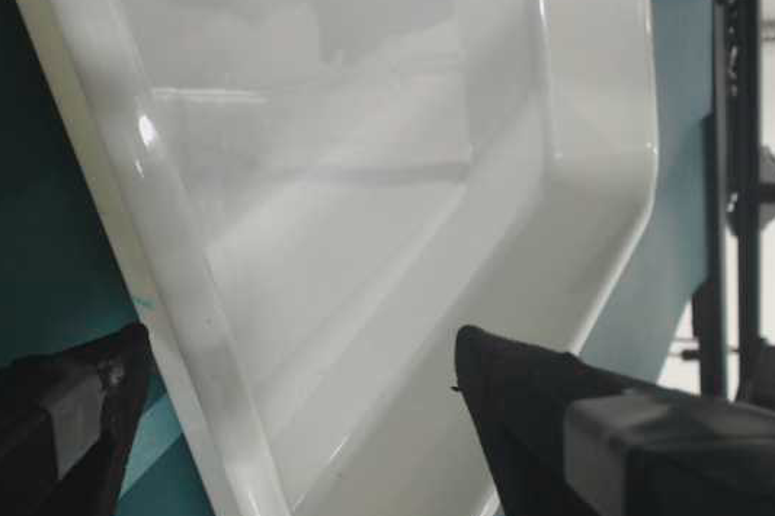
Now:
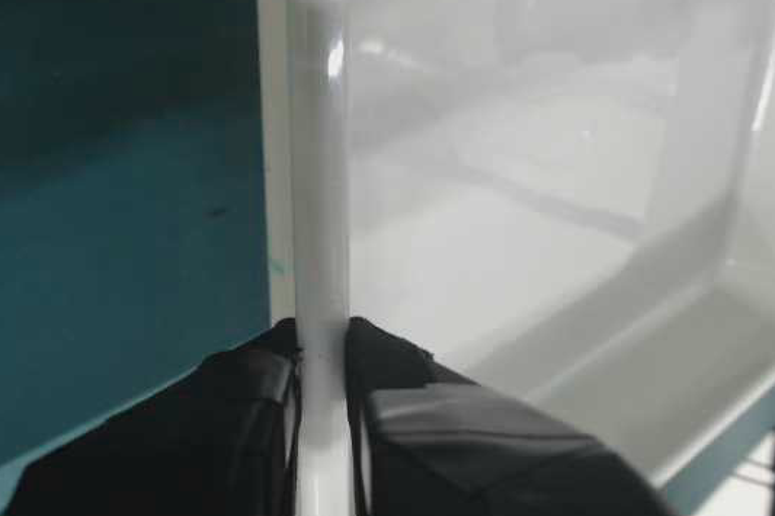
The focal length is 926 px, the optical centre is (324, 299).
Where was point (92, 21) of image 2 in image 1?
out of view
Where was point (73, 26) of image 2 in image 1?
out of view
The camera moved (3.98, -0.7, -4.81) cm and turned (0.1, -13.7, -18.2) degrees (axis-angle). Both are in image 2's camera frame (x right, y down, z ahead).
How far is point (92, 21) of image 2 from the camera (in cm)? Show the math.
In image 1: out of view, so can't triangulate
Estimated depth ≈ 18.7 cm
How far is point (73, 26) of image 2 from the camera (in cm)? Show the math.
In image 1: out of view, so can't triangulate
Estimated depth ≈ 18.5 cm
